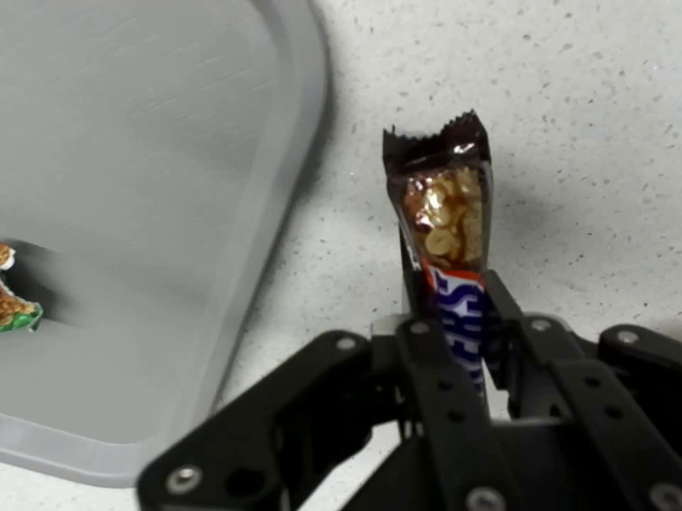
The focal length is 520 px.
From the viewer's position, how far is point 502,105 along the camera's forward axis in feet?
0.69

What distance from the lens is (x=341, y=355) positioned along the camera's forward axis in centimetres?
11.6

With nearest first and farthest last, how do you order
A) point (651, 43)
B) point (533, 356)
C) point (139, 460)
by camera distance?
point (533, 356) → point (651, 43) → point (139, 460)

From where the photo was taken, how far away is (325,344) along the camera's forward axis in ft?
0.40

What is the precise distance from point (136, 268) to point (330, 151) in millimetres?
113

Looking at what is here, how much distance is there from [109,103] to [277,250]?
9.5 centimetres

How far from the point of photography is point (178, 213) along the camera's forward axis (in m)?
0.24

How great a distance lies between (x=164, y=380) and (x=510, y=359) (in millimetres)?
216

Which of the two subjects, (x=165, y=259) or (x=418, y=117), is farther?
(x=165, y=259)

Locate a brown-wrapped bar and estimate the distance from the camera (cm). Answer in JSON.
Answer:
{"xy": [442, 221], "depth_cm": 14.5}

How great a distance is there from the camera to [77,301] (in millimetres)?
267

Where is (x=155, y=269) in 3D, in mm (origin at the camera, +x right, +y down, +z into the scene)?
(-90, 7, 256)

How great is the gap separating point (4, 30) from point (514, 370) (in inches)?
8.82

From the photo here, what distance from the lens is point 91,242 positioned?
9.85 inches

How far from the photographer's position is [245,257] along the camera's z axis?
0.23 m

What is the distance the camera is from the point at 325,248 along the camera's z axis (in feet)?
0.81

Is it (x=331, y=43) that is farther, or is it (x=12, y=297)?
(x=12, y=297)

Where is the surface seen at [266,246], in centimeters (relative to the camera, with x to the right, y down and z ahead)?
(-3.3, -0.4, 22.9)
